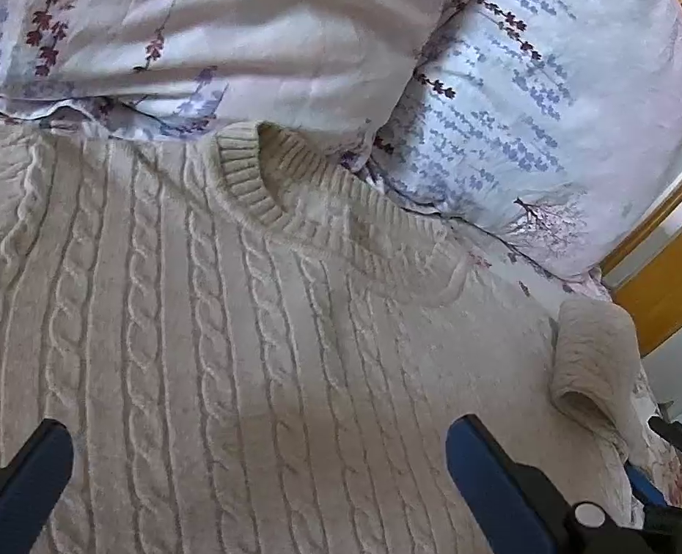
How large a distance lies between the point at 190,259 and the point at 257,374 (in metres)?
0.06

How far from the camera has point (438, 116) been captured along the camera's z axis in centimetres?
33.4

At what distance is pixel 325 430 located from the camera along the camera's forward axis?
0.18m

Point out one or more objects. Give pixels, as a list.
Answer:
- cream cable-knit sweater (235, 377)

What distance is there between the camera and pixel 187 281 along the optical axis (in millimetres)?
186

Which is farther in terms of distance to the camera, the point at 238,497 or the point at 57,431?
the point at 238,497

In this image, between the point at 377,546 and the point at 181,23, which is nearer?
the point at 377,546

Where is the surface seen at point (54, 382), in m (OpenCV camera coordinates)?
(-0.093, 0.035, 0.124)

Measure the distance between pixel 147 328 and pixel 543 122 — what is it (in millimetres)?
349

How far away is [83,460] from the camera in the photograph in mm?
115

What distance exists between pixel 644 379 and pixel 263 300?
2.058 feet

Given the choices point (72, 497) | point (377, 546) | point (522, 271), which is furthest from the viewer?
point (522, 271)

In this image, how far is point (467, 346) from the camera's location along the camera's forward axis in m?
0.28

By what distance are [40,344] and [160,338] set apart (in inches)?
1.84

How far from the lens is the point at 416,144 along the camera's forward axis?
0.34 meters

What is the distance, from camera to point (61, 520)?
9.9cm

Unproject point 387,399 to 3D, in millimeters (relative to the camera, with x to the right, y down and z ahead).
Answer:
(24, 58, 212)

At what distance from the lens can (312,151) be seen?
27.4 cm
